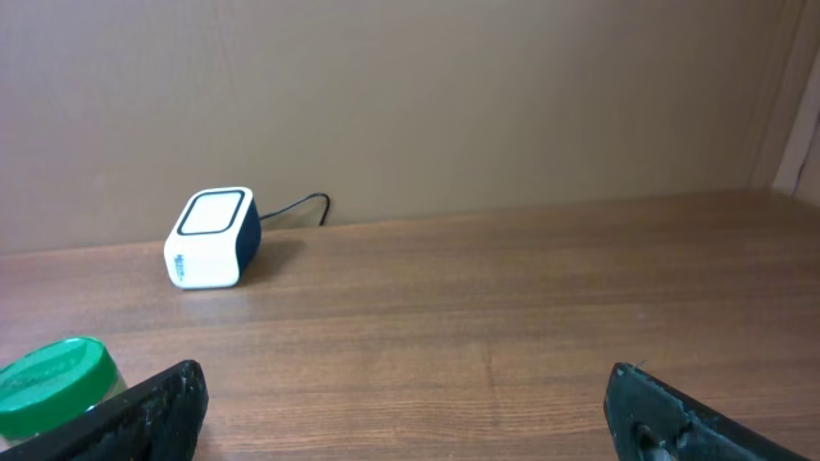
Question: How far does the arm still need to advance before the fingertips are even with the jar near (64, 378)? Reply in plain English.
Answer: Close to 0.12 m.

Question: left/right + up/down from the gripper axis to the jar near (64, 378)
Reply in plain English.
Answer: To center the jar near (64, 378) on the tool axis, the gripper moves 0.21 m left and 0.12 m down.

